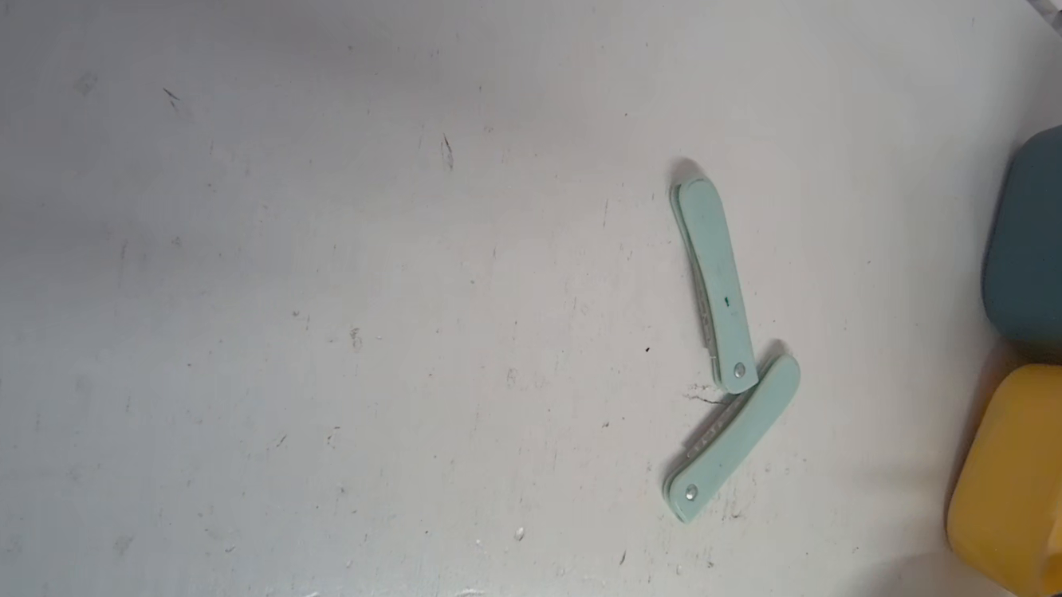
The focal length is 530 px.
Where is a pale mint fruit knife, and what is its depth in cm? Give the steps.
Pixel: (698, 205)
Opposite edges: (690, 179), (742, 392)
Span in pixels = √((742 − 690)² + (392 − 179)²) = 219 px
Actual span ≈ 9.9 cm
Depth = focal length × actual span / span in pixels = 530 × 9.9 / 219 = 24.0 cm
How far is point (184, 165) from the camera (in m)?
0.156
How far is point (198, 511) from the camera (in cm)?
16.3
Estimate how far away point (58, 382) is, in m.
0.145
